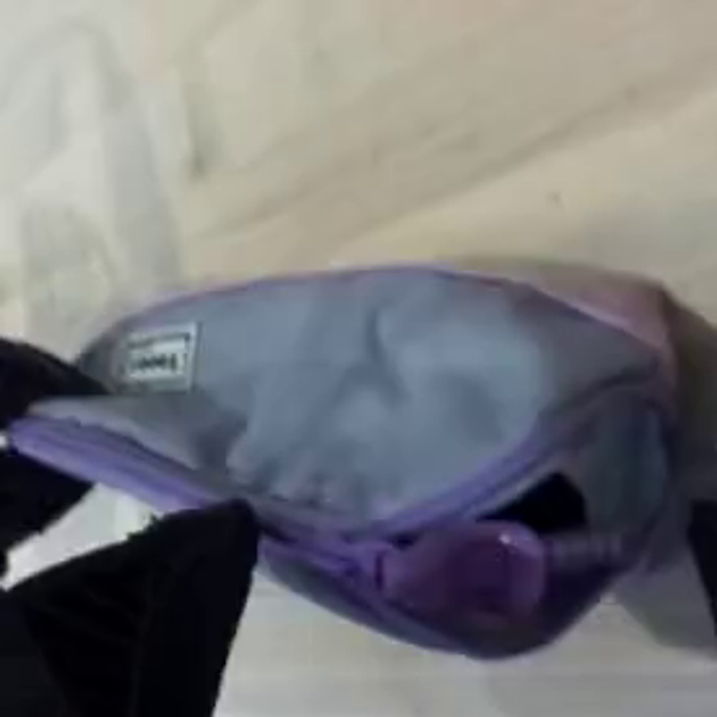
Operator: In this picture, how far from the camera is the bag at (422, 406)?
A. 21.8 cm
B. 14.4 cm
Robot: A.
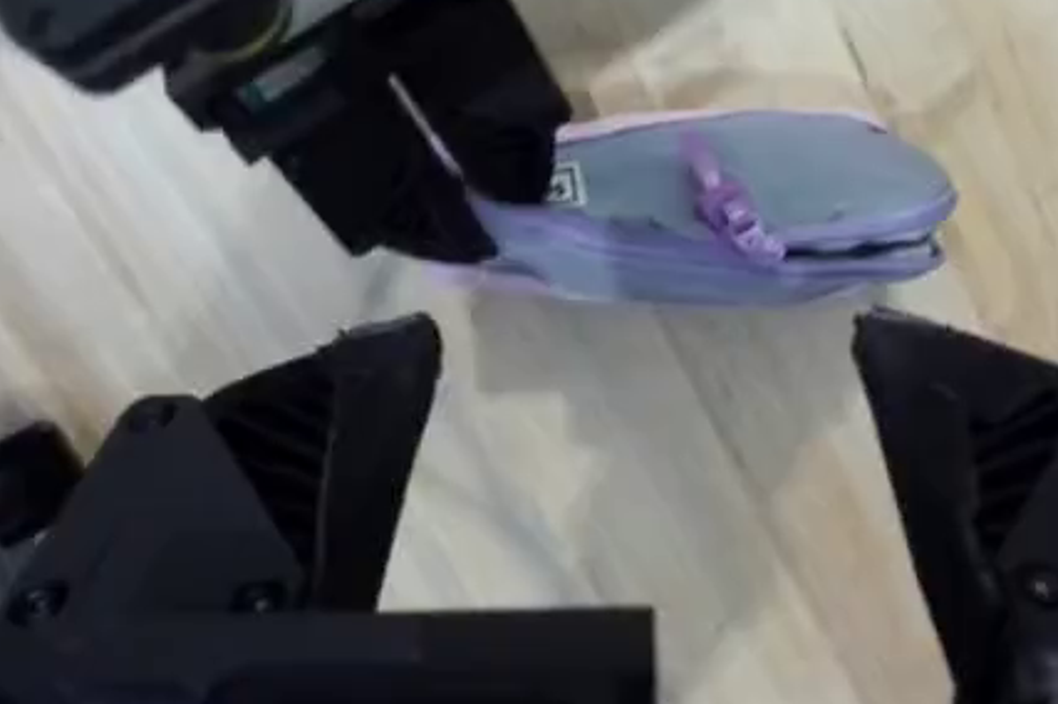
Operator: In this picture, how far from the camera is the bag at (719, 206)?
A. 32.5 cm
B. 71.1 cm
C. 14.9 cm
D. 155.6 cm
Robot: A.
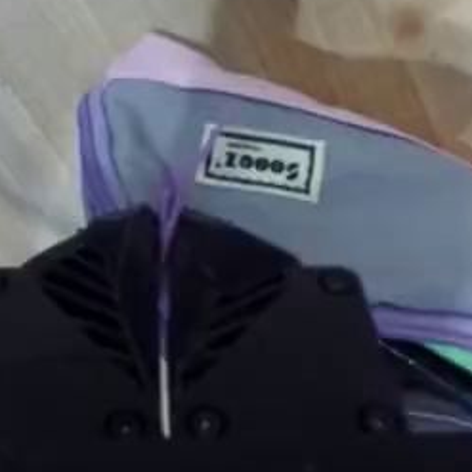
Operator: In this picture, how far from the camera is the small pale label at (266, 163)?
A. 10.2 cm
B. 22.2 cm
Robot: B.
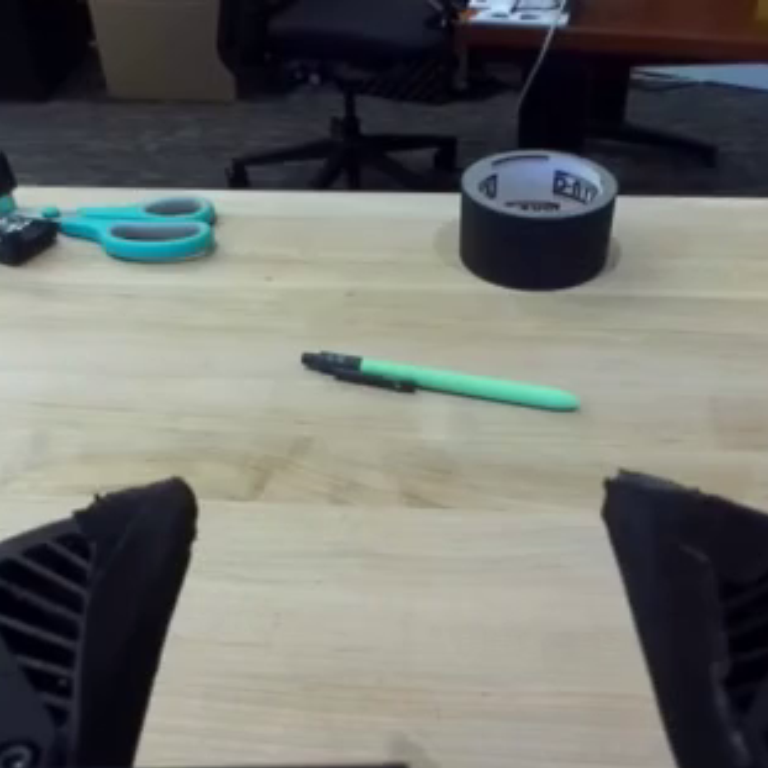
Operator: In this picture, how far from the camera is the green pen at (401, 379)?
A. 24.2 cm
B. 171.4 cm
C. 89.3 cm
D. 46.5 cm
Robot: D.
